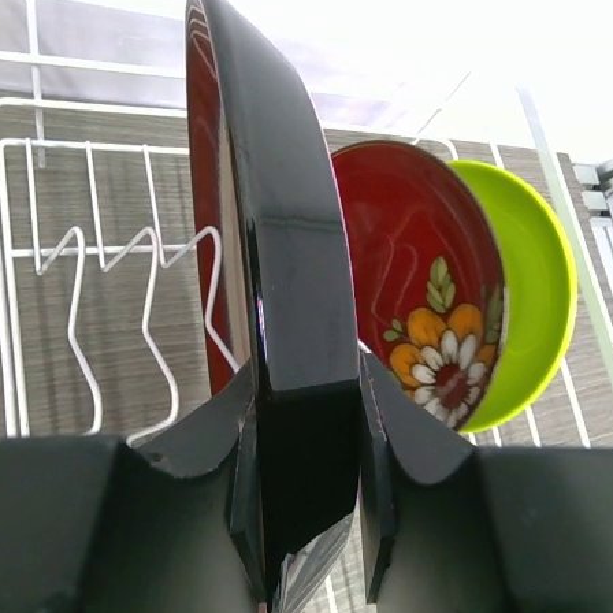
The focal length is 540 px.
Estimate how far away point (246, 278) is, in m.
0.099
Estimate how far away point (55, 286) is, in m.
0.280
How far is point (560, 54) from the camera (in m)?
0.382
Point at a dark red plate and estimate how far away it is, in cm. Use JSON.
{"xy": [426, 256], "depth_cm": 24.7}
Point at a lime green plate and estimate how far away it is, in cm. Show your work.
Pixel: (532, 240)
Endpoints: (511, 174), (522, 409)
Apparent span = √((522 − 511)² + (409 − 174)²) = 235 px
Physical span ≈ 11.5 cm
Distance = focal length × physical span / apparent span = 540 × 11.5 / 235 = 26.4 cm
